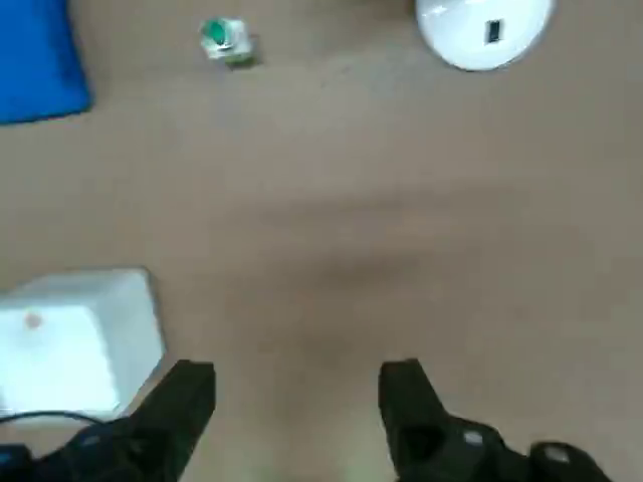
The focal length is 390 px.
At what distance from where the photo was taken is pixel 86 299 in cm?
41.4

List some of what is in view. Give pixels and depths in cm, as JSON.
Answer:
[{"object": "white box", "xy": [71, 341], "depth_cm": 41.4}, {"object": "green button", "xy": [218, 37], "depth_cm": 36.2}]

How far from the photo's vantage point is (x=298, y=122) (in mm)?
455

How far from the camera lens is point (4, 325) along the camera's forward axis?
1.351 feet

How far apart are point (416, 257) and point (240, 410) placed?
0.34 metres

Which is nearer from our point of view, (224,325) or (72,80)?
(72,80)

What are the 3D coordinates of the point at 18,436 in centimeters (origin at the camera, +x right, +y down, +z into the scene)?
(-47.0, 29.4, 59.3)

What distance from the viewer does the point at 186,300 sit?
524 mm

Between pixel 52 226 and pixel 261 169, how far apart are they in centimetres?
28.7

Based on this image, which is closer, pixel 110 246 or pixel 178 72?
pixel 178 72

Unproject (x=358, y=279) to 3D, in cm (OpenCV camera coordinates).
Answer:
(4.4, 4.5, 50.7)

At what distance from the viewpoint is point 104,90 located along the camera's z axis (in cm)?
45.2

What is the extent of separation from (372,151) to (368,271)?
15.2cm

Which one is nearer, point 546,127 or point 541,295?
point 546,127

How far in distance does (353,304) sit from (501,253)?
20.1 cm

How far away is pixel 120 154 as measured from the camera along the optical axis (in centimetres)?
47.2

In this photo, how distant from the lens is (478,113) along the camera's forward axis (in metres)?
0.45

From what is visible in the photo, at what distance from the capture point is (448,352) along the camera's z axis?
0.53 meters
